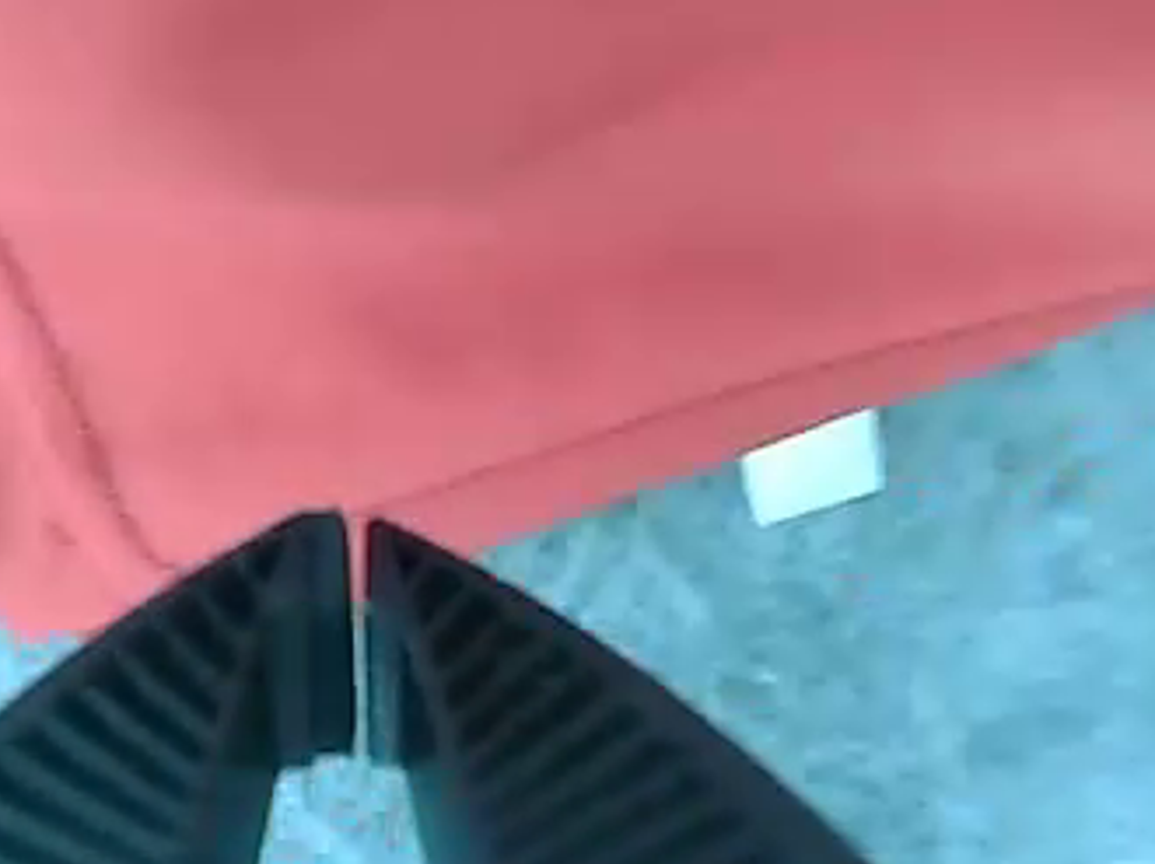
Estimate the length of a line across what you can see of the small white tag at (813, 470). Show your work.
Physical size ≈ 1.6 cm
Endpoints: (747, 492), (884, 447)
Apparent size = √((884 − 747)² + (492 − 447)²) = 144 px
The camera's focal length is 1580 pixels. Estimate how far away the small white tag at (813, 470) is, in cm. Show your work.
Depth = focal length × physical size ÷ apparent size = 1580 × 1.6 ÷ 144 = 17.6 cm
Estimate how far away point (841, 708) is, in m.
0.19
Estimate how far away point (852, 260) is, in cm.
17.8
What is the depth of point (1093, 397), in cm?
18.2
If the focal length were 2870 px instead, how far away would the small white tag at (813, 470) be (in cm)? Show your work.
Depth = focal length × physical size ÷ apparent size = 2870 × 1.6 ÷ 144 = 31.9 cm
